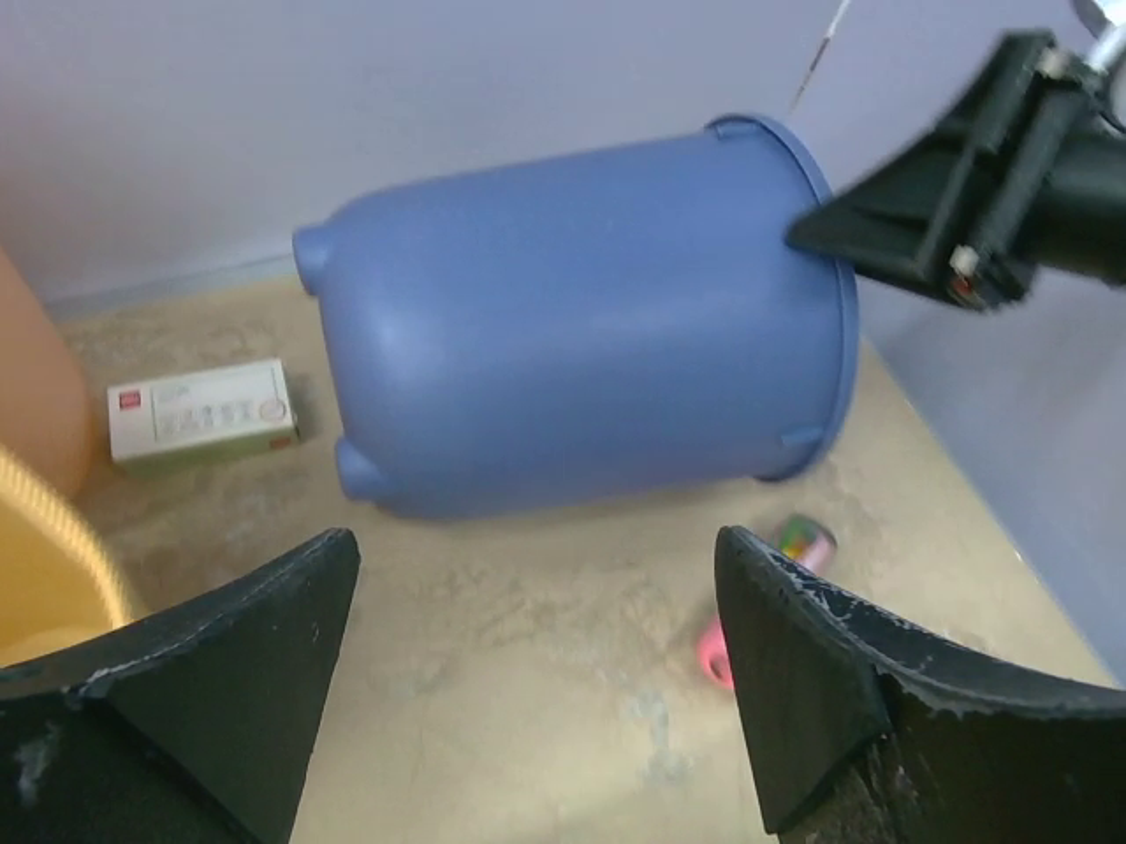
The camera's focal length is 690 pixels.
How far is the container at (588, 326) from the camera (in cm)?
34.6
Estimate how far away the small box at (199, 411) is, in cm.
48.1
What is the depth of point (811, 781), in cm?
9.1
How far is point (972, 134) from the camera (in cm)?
27.3
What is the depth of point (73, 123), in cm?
42.7
